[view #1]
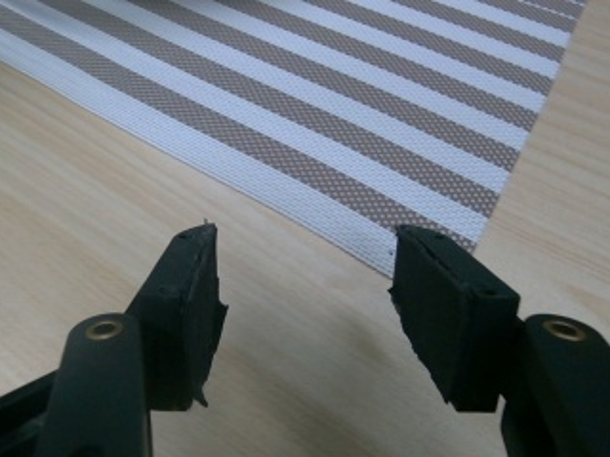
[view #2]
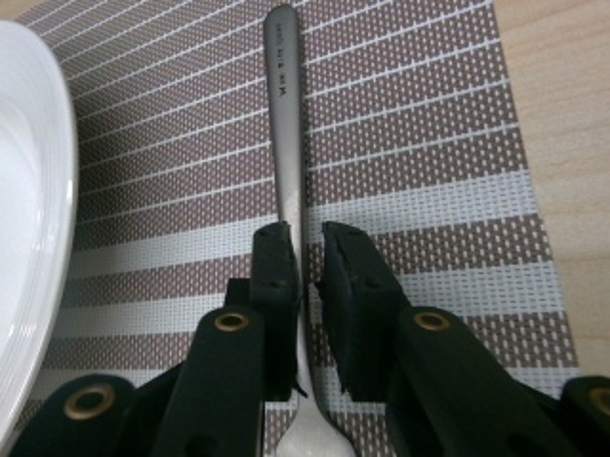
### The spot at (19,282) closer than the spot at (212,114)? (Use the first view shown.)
yes

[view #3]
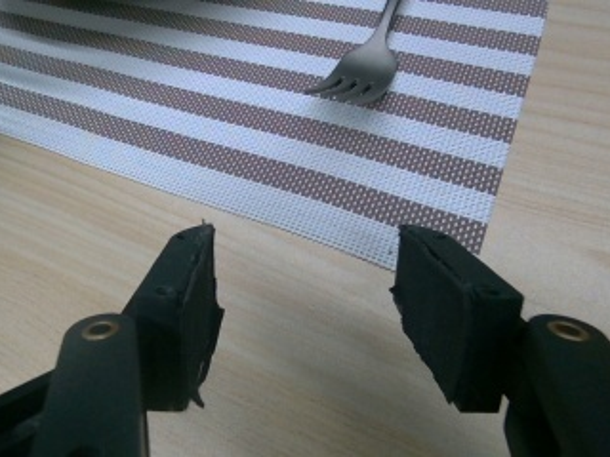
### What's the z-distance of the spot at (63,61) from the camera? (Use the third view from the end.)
16.5 cm

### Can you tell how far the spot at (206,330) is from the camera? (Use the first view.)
8.5 cm

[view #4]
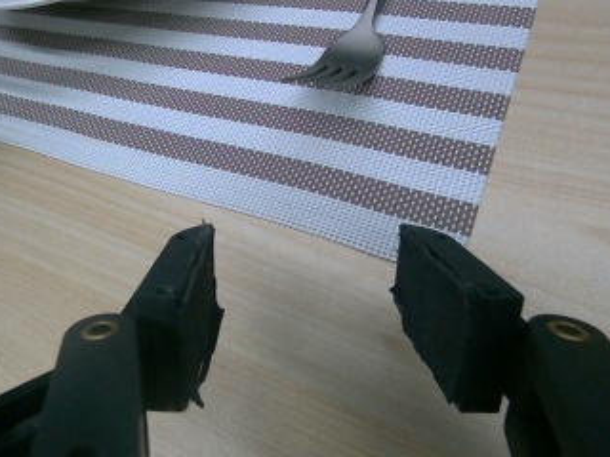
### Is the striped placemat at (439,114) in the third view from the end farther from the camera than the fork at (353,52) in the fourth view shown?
no

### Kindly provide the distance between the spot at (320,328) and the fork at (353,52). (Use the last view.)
10.8 cm

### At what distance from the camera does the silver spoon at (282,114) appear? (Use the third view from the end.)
13.0 cm

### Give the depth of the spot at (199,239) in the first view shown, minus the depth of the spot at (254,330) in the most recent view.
-3.7 cm

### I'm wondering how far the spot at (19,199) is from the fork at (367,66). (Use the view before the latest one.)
15.0 cm

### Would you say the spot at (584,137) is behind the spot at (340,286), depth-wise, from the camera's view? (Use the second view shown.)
yes

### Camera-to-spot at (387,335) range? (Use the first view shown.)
12.2 cm

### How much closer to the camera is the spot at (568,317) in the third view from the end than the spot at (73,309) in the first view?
2.2 cm

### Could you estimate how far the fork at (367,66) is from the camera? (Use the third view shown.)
16.8 cm

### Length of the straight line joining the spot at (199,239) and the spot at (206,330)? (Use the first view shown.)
1.9 cm

